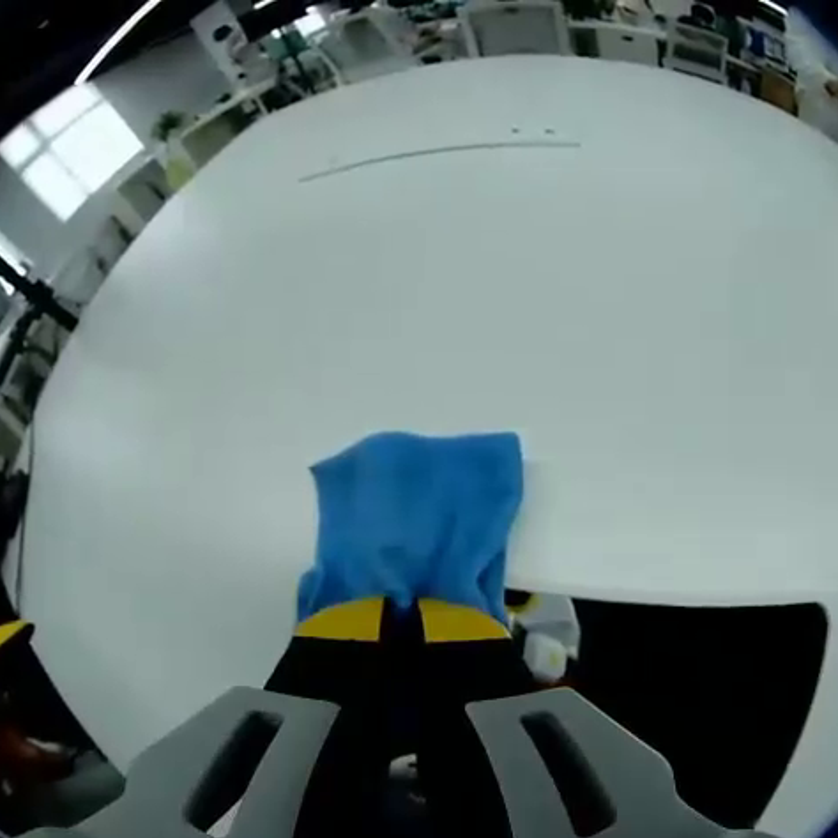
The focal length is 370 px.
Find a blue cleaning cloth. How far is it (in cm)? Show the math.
Position in the image: (416, 508)
Endpoints: (319, 526), (510, 527)
Size in pixels = √((510 − 319)² + (527 − 526)²) = 191 px
Real size ≈ 6.3 cm
Depth = focal length × real size / size in pixels = 370 × 6.3 / 191 = 12.2 cm
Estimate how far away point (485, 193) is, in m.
0.231
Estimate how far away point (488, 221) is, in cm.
21.4
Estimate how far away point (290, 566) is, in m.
0.161
